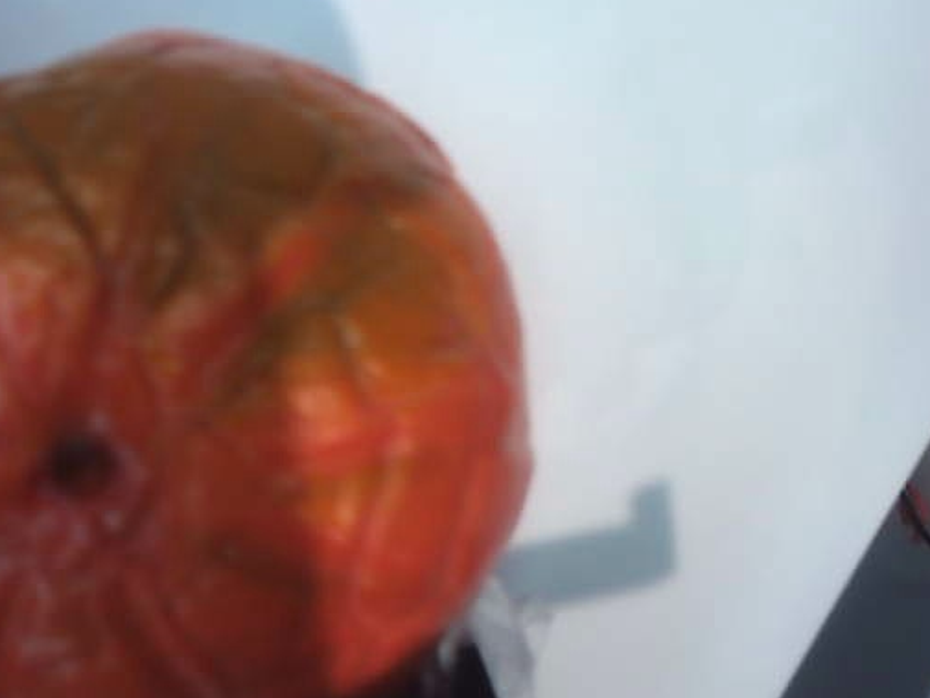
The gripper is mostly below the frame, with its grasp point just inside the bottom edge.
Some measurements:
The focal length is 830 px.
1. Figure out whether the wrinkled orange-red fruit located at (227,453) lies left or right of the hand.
Left
